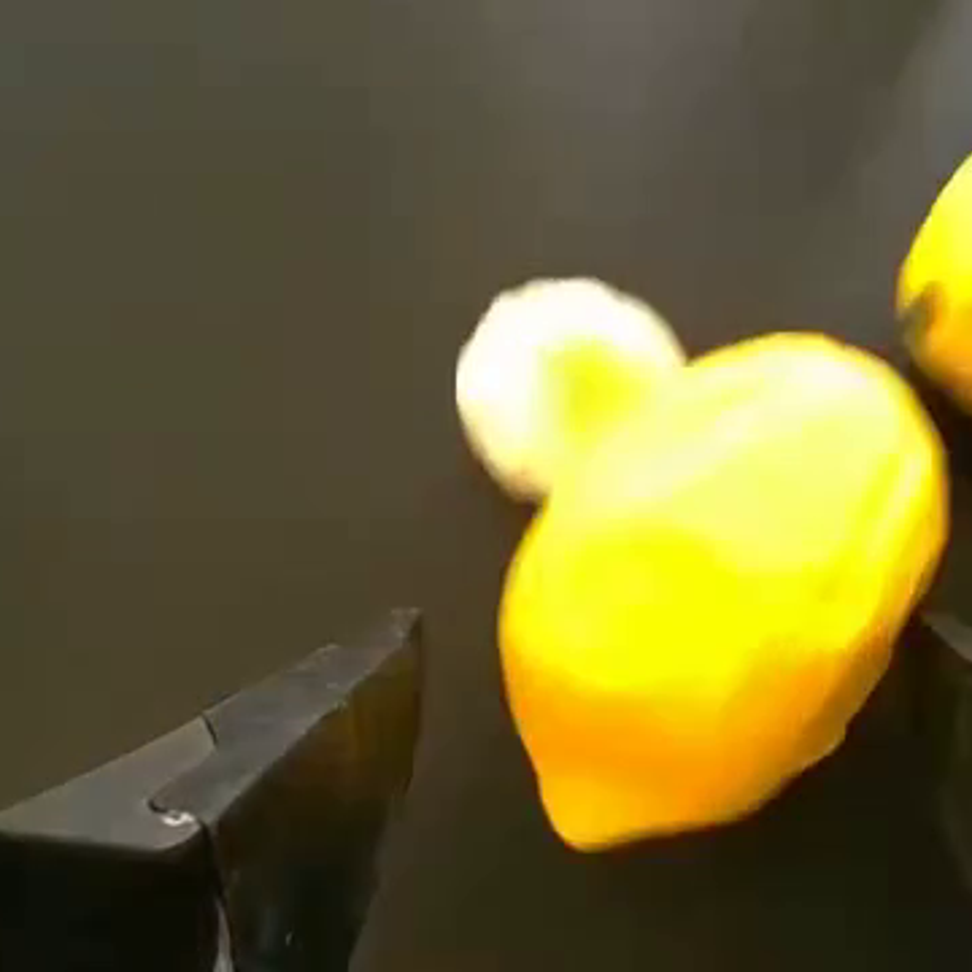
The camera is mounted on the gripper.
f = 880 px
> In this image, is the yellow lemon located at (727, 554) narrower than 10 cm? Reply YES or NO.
YES
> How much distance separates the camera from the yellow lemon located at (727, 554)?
approximately 9.4 cm
